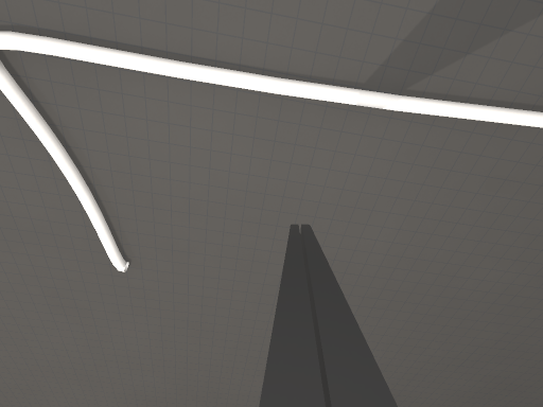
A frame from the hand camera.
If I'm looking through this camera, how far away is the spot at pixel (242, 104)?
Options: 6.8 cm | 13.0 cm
13.0 cm
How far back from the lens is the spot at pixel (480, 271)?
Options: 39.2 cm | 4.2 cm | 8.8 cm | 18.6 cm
18.6 cm
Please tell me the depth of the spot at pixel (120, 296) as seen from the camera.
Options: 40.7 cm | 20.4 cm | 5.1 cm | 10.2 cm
20.4 cm
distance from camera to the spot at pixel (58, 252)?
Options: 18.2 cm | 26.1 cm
18.2 cm
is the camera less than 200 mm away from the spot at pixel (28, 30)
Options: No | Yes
Yes
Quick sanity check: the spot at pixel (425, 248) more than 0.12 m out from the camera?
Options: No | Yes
Yes
